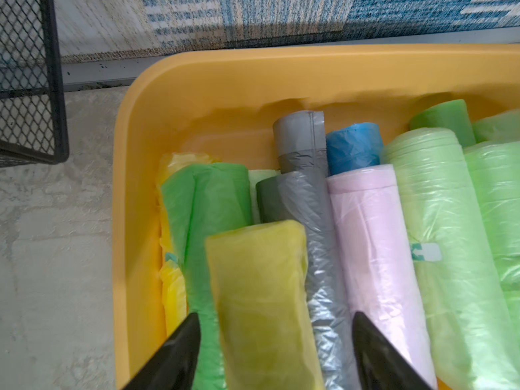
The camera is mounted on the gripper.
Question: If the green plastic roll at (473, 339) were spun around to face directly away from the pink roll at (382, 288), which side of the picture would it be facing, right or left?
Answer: right

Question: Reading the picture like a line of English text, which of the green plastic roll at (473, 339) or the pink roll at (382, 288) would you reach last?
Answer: the green plastic roll

